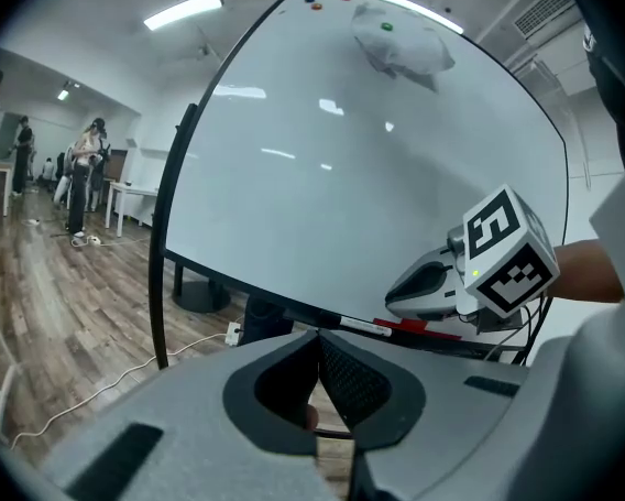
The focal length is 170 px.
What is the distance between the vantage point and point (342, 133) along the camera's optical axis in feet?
0.80

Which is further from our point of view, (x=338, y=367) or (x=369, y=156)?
(x=369, y=156)

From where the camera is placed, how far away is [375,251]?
27.2cm

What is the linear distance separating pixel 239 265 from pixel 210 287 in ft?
4.82

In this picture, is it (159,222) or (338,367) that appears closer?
(338,367)

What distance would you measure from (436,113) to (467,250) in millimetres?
297

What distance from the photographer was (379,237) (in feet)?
0.88

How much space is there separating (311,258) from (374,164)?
19.0 cm

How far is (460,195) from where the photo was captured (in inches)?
9.70

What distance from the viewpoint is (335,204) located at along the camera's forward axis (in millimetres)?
264

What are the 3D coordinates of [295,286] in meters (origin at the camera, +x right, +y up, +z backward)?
(-0.030, -0.064, -0.289)

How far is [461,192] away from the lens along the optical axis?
0.805 ft

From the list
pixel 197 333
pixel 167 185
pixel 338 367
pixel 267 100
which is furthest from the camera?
pixel 197 333

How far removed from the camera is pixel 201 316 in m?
1.18

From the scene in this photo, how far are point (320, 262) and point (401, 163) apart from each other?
221 millimetres

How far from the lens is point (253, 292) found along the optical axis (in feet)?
0.96

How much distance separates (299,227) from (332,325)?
0.18 m

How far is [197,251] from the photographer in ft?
0.94

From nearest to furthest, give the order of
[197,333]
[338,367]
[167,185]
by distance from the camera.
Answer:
[338,367] → [167,185] → [197,333]

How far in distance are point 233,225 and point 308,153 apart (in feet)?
0.58

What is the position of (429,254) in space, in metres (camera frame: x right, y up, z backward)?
(0.169, -0.007, -0.212)

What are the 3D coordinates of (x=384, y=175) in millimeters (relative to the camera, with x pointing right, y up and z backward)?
(121, 125, -252)
